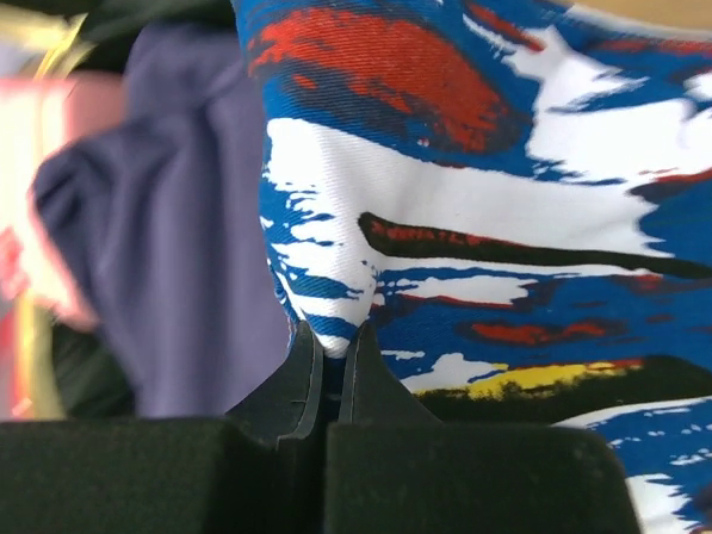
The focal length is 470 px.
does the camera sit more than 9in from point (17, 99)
Yes.
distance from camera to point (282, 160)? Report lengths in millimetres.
Approx. 125mm.
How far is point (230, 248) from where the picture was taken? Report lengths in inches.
Approx. 11.4in.
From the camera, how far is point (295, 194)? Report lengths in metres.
Approx. 0.123m.
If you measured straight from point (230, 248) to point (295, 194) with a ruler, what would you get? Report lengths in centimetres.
Approx. 17.7cm.
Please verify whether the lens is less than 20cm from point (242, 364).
No.
